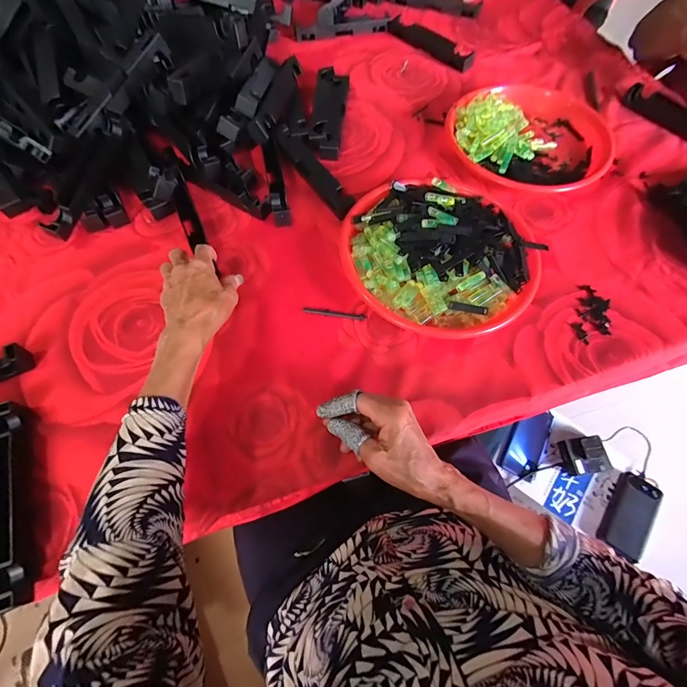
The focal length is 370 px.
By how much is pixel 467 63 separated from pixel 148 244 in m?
0.654

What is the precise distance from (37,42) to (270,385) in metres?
0.717

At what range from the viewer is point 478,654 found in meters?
0.274

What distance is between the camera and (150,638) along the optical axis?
22.9cm

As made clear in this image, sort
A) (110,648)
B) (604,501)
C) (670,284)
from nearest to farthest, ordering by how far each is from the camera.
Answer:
(110,648) → (670,284) → (604,501)

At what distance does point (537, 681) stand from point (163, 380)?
356 millimetres

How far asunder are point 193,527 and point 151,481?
0.123 m

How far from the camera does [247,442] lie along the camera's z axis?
1.331ft

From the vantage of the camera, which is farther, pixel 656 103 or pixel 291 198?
pixel 656 103

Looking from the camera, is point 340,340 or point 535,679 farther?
point 340,340

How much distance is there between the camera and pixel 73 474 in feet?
1.298

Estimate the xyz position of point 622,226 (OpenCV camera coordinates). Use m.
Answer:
(0.401, -0.168, 0.531)

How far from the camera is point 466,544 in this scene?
37.5 cm

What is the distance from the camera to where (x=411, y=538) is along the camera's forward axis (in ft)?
1.262

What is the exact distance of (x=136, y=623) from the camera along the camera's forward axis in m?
0.239

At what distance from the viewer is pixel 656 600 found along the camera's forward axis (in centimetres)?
31.2

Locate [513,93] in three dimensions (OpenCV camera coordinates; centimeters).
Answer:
(28.9, -42.6, 63.0)

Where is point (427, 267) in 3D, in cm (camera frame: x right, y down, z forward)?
(10.3, -9.3, 45.4)

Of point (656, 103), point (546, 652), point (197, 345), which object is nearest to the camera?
point (546, 652)

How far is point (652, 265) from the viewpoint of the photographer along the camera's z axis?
51.2 centimetres

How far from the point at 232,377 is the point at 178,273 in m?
0.131

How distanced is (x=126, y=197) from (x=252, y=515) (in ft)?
1.660

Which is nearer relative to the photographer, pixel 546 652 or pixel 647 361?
pixel 546 652
